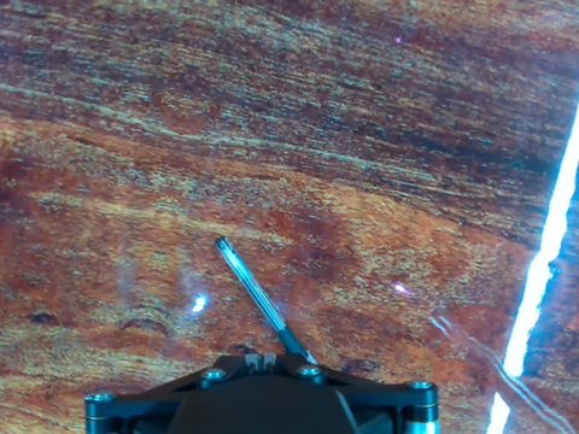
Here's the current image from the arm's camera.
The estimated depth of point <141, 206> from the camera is 0.391 metres.
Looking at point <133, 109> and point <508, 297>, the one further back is point <508, 297>.
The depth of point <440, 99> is 0.400 metres.
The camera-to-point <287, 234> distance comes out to 0.406 metres.
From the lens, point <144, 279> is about 0.400 metres away.
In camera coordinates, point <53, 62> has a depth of 0.366 metres.
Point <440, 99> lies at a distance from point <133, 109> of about 0.219 metres.
